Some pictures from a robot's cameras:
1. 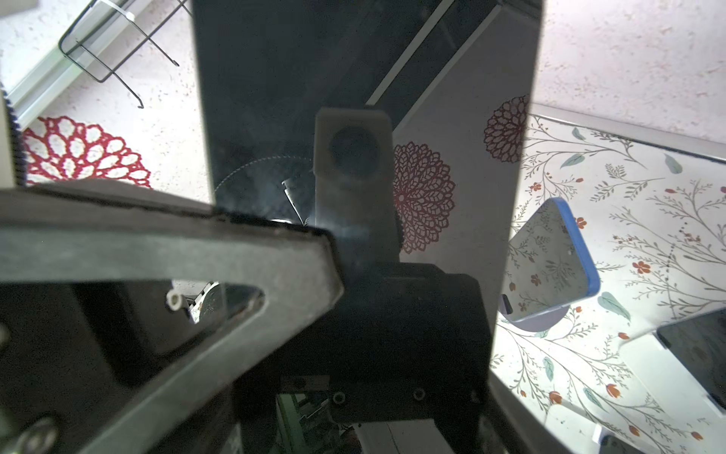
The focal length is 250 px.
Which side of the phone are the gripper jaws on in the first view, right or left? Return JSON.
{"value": "left"}
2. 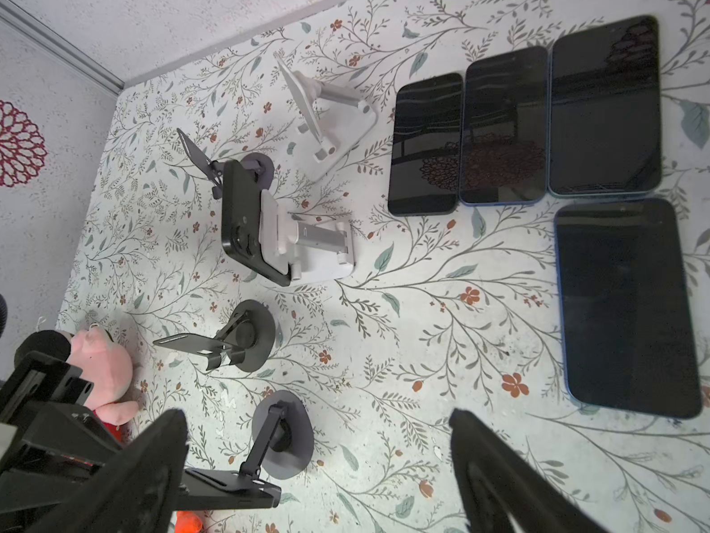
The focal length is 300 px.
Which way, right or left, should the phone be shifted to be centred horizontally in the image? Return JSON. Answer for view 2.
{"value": "left"}
